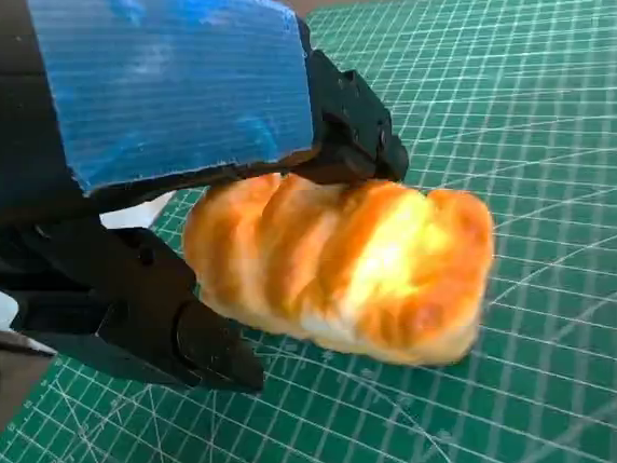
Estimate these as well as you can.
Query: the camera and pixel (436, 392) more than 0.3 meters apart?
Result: No.
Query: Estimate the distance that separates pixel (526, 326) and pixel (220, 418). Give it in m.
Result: 0.112
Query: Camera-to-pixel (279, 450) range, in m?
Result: 0.142
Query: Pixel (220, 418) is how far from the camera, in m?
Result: 0.155
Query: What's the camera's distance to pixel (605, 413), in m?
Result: 0.117
